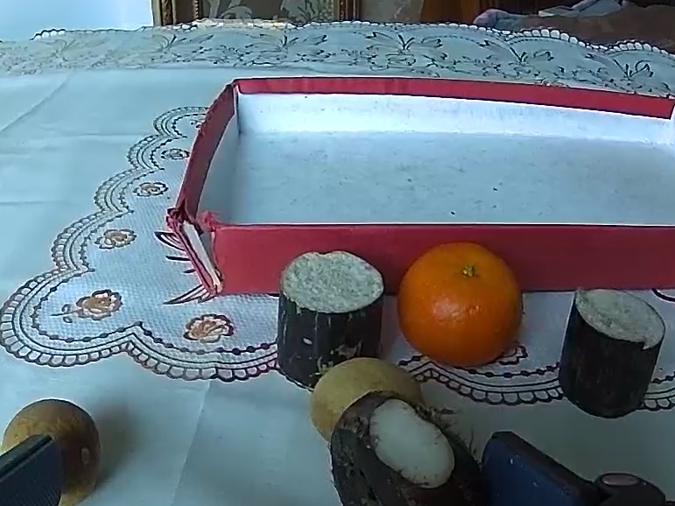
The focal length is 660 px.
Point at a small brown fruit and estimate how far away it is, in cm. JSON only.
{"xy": [76, 436], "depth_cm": 16.5}
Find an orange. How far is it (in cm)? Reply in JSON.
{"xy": [460, 301], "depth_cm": 20.1}
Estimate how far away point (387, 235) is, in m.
0.224
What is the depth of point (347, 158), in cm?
36.3
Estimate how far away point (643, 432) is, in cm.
18.4
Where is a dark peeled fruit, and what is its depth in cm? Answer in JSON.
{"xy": [404, 476], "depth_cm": 13.5}
